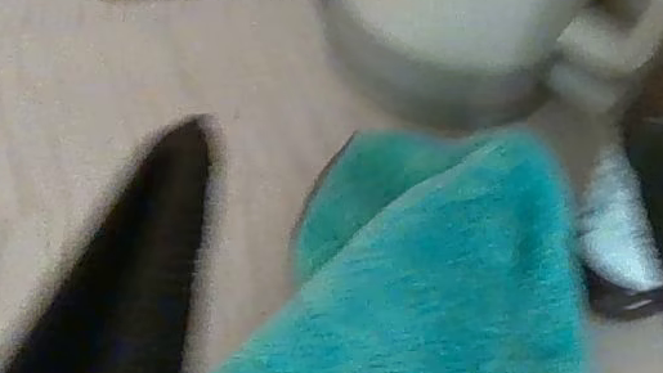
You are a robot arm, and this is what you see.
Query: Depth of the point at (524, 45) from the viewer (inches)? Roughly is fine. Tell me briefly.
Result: The point at (524, 45) appears at a camera distance of 16 in.
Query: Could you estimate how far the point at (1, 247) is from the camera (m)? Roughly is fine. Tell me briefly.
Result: From where the picture was taken, the point at (1, 247) is about 0.39 m away.
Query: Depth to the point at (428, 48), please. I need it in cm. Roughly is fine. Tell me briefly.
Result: The point at (428, 48) is at a depth of 41 cm.
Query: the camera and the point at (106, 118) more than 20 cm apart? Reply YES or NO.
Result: YES.
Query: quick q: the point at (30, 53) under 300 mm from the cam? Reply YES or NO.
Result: NO.
